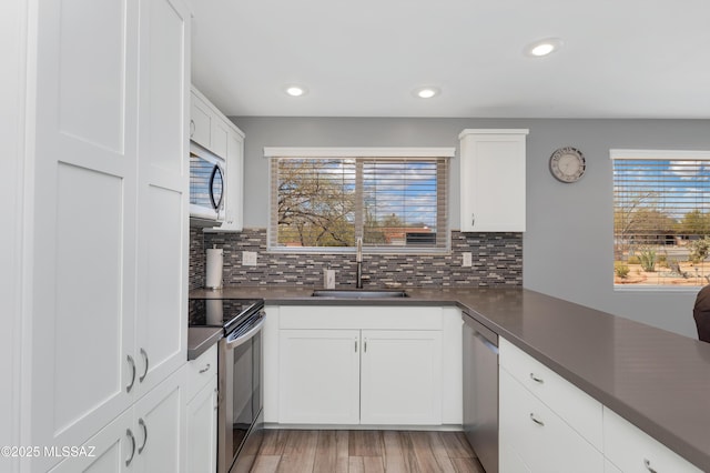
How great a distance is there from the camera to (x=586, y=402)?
3.73ft

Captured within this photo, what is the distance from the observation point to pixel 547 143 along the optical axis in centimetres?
323

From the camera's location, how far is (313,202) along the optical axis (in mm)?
3287

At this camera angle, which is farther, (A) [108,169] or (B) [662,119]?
(B) [662,119]

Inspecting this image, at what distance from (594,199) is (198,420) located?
3.29 meters

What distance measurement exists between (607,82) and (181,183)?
2655mm

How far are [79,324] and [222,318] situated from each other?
1.11 m

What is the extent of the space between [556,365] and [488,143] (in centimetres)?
210

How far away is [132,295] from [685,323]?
3990mm

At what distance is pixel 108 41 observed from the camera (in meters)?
0.96

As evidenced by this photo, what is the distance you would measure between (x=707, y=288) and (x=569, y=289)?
3.95 ft

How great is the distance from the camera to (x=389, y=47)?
2061 millimetres

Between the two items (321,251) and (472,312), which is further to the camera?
(321,251)

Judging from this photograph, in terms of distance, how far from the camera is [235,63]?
7.43 ft

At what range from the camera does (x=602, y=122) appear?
3238 mm

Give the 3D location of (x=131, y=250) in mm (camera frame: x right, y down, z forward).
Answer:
(-613, 38, 1059)

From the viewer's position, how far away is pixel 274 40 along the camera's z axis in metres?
2.00

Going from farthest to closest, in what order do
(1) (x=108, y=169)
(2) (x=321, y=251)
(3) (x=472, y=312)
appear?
(2) (x=321, y=251)
(3) (x=472, y=312)
(1) (x=108, y=169)

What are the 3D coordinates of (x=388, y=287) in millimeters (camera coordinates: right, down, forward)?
(279, 417, 3188)

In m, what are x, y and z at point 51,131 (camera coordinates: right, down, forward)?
(-0.60, -0.21, 0.76)

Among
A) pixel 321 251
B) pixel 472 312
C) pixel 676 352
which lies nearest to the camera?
pixel 676 352

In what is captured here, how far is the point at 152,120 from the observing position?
3.87 feet

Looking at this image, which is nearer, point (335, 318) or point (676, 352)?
point (676, 352)
